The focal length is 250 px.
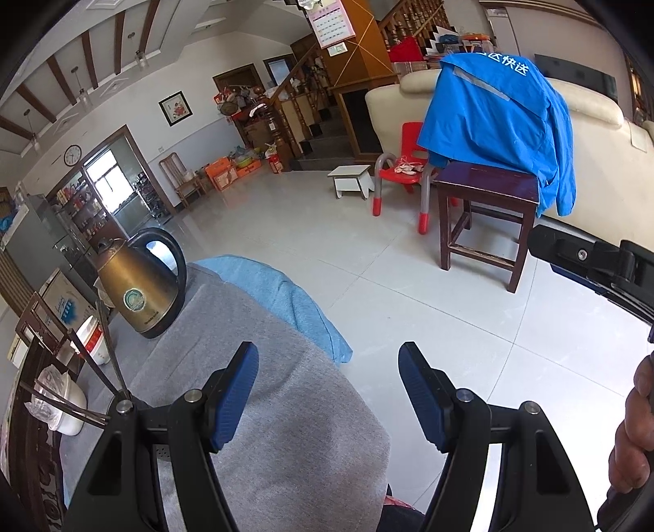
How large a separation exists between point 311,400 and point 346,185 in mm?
1814

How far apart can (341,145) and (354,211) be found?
113.9 centimetres

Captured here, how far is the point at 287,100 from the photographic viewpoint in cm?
249.6

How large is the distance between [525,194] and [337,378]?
0.861 m

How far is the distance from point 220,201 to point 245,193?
0.498 m

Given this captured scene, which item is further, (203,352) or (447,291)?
(447,291)

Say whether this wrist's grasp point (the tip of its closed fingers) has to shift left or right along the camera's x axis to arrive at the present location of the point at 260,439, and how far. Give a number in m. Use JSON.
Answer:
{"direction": "left", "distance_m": 0.078}

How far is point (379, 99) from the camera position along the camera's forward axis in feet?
4.206

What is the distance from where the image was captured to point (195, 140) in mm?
3627

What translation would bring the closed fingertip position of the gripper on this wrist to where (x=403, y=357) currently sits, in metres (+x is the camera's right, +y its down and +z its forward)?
(0.033, -0.002, -0.030)

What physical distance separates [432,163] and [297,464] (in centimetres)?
129.3

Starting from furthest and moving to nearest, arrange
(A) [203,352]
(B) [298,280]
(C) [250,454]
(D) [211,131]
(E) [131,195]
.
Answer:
(D) [211,131] > (E) [131,195] > (B) [298,280] > (A) [203,352] > (C) [250,454]

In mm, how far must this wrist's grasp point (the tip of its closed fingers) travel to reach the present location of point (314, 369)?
184

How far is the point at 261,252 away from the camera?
181.4 cm

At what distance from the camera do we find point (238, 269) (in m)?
0.527

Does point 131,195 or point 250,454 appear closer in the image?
point 250,454

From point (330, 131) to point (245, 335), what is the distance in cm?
302.4

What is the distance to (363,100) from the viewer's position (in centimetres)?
163.3

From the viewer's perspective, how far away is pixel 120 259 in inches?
15.07

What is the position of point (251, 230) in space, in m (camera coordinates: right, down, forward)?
(-0.673, -0.452, 2.153)

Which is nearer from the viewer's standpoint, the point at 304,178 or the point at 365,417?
the point at 365,417

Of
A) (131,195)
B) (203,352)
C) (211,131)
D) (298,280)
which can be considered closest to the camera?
(203,352)

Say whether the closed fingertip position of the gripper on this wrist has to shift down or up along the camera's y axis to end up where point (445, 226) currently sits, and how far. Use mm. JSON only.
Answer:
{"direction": "up", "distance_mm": 264}

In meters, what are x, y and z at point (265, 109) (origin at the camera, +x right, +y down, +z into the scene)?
(-0.727, -2.055, 2.431)

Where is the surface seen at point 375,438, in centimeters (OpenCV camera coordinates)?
(6.3, 19.9, 27.0)

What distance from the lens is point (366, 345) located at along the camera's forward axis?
1002mm

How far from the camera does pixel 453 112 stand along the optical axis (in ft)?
2.598
